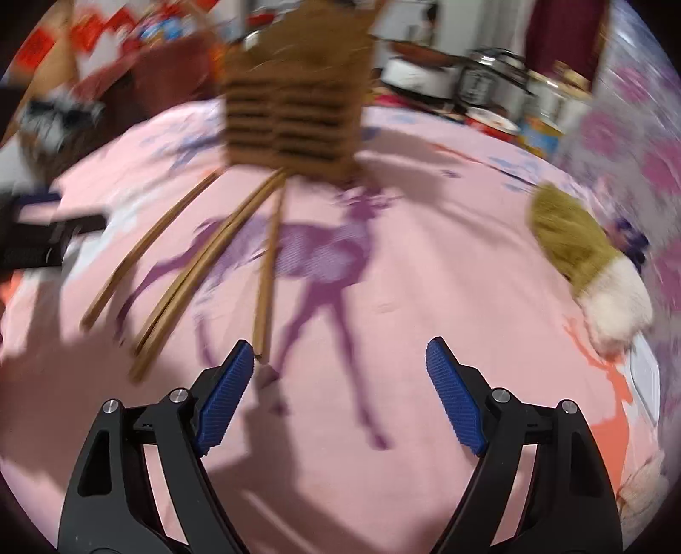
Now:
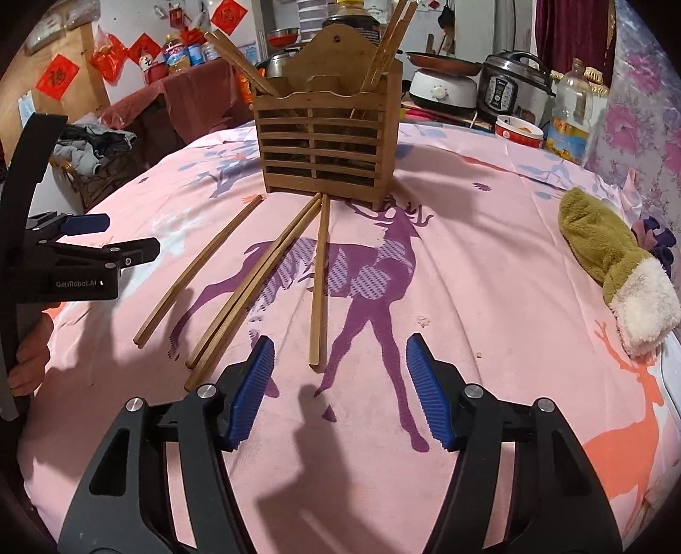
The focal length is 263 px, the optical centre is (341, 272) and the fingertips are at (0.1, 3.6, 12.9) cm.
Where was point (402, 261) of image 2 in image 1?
[361, 243]
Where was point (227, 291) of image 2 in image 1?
[175, 270]
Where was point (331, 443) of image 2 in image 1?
[284, 441]
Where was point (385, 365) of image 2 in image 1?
[342, 354]
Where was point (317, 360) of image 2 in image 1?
[260, 349]
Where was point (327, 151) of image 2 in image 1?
[291, 127]
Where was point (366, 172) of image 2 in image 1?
[329, 150]
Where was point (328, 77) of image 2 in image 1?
[298, 52]
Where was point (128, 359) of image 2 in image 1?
[75, 343]
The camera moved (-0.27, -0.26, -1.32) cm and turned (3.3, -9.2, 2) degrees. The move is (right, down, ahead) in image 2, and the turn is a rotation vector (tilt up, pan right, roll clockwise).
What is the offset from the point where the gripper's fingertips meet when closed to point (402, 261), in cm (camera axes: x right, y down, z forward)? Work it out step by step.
Same point in image 1: (361, 243)
Lens distortion: small
With the camera's turn undone = (361, 243) rotated by (-3.3, 9.2, -2) degrees = (403, 256)
Shift in y = 256 − 261 = -5 px, too small to triangulate
Depth ≈ 19.7 cm
Right of the camera ≈ 4.7 cm
Down from the camera ≈ -0.9 cm
Offset = (right, down, depth) − fingertips = (4.7, -0.9, 19.7) − (0.1, 3.6, 12.9) = (4.6, -4.5, 6.8) cm
Would closing now pinch that exact spot? no
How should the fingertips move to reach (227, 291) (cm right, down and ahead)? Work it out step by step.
Same point in image 1: (175, 270)
Lens distortion: too large to triangulate
Depth ≈ 18.3 cm
Right of the camera ≈ -8.5 cm
Down from the camera ≈ 1.4 cm
Offset = (right, down, depth) − fingertips = (-8.5, 1.4, 18.3) − (0.1, 3.6, 12.9) = (-8.6, -2.2, 5.4) cm
Would closing now pinch that exact spot? no
